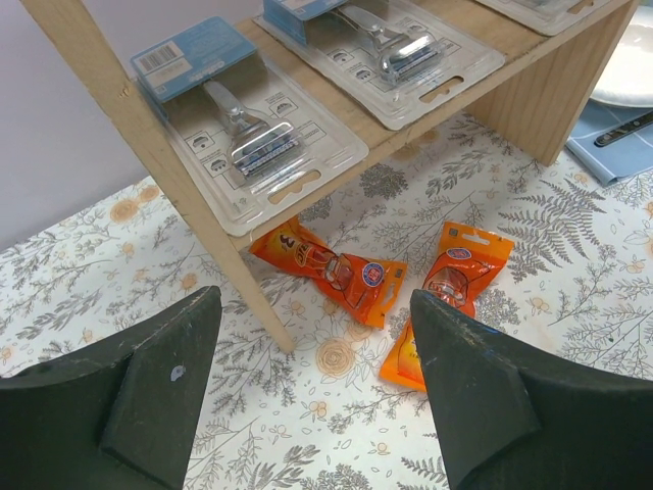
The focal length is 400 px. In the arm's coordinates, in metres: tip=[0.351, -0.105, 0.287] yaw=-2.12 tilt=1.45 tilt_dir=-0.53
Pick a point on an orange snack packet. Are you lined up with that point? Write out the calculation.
Orange snack packet: pixel (363, 285)
Going straight down, the gripper lands at: (354, 422)
Error right in the picture ~ 0.016 m
Error up in the picture ~ 0.125 m
Picture right, in the arm's axes = (cos(yaw), sin(yaw)) = (cos(-2.12), sin(-2.12)) = (-0.522, -0.853)
Picture up, in the arm's axes = (-sin(yaw), cos(yaw)) = (0.853, -0.522)
Move = error right * picture right + error up * picture up = 0.016 * (-0.522, -0.853) + 0.125 * (0.853, -0.522) = (0.098, -0.079) m
New position = tip + move = (0.351, -0.105) + (0.098, -0.079) = (0.449, -0.184) m
Length of the move = sqrt(0.098**2 + (-0.079)**2) = 0.126 m
Lined up (within 0.02 m)? 0.126 >= 0.02, so no
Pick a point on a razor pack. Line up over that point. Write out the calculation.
Razor pack: pixel (404, 51)
Going straight down, the gripper lands at: (354, 422)
Error right in the picture ~ 0.056 m
Error up in the picture ~ 0.195 m
Picture right, in the arm's axes = (cos(yaw), sin(yaw)) = (cos(-2.12), sin(-2.12)) = (-0.522, -0.853)
Picture up, in the arm's axes = (-sin(yaw), cos(yaw)) = (0.853, -0.522)
Move = error right * picture right + error up * picture up = 0.056 * (-0.522, -0.853) + 0.195 * (0.853, -0.522) = (0.137, -0.150) m
New position = tip + move = (0.351, -0.105) + (0.137, -0.150) = (0.488, -0.255) m
Length of the move = sqrt(0.137**2 + (-0.150)**2) = 0.203 m
Lined up before moving (within 0.02 m)? 0.203 >= 0.02, so no
